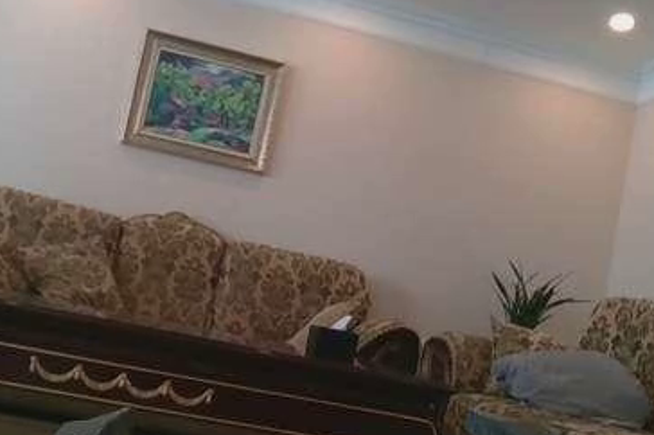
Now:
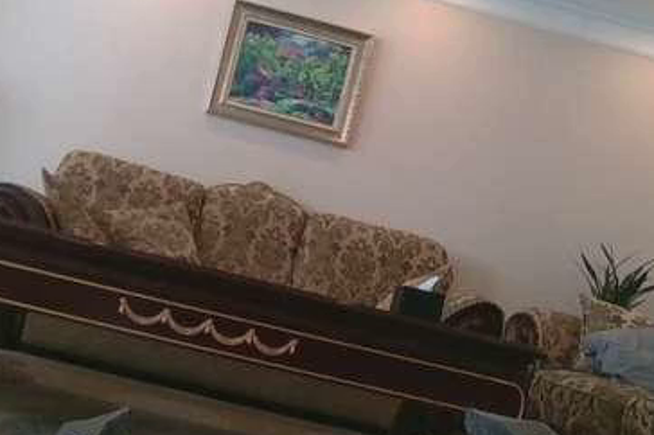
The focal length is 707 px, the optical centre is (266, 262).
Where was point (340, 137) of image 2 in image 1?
[256, 165]
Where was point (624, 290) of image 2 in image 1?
[533, 305]
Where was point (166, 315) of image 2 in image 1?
[78, 371]
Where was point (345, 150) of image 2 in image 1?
[262, 177]
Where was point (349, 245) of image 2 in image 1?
[269, 273]
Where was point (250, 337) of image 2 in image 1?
[165, 388]
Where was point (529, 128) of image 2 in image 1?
[438, 152]
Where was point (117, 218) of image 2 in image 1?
[31, 256]
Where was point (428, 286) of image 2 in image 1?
[341, 325]
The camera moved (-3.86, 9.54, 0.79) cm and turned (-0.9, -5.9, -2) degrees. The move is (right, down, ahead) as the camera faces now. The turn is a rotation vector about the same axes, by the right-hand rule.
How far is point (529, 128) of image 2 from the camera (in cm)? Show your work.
Match in image 1: (438, 152)
Lens distortion: small
Corrected for the turn = (438, 152) rotated by (0.9, 5.9, 2) degrees = (522, 145)
Shift in y = 145 − 128 = 17 px
Pixels from centre = 145 − 262 = -117 px
Depth = (focal length × move down − pixels from centre × move ahead) ÷ shift = (707 × 9.54 − (-117) × 0.79) ÷ 17 = (6744.78 − (-92.43)) ÷ 17 = 6837.21 ÷ 17 = 402.2 cm
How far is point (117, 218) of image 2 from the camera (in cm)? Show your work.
Match in image 1: (31, 256)
Lens distortion: small
Corrected for the turn = (31, 256) rotated by (0.9, 5.9, 2) degrees = (110, 238)
Shift in y = 238 − 218 = 20 px
Pixels from centre = 238 − 262 = -24 px
Depth = (focal length × move down − pixels from centre × move ahead) ÷ shift = (707 × 9.54 − (-24) × 0.79) ÷ 20 = (6744.78 − (-18.96)) ÷ 20 = 6763.74 ÷ 20 = 338.2 cm
